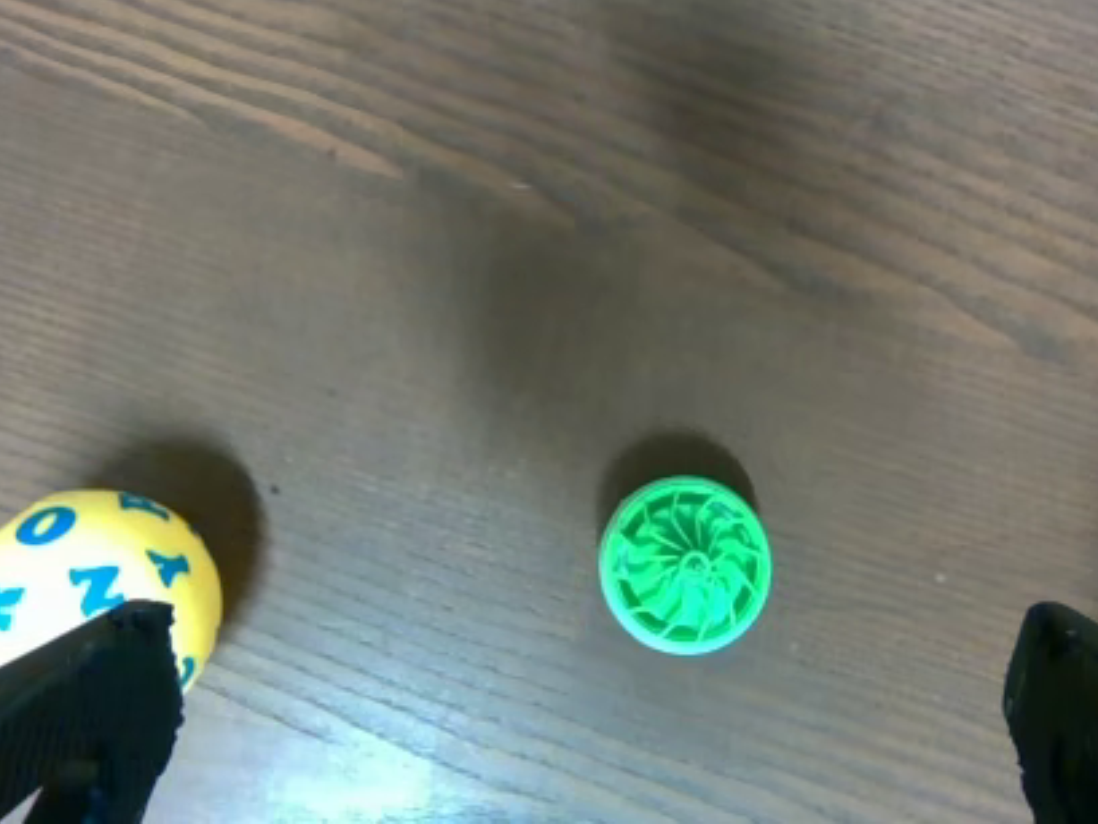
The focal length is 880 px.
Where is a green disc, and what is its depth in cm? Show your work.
Pixel: (685, 554)
Edge pixels: (684, 476), (684, 653)
Size in pixels = 653 - 476 = 177 px
Real size: about 5.2 cm
Distance = focal length * real size / size in pixels = 880 * 5.2 / 177 = 25.9 cm
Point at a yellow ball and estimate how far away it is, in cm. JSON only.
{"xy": [95, 551], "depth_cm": 21.9}
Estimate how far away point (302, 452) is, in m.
0.283
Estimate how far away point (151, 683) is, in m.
0.091
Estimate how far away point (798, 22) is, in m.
0.323
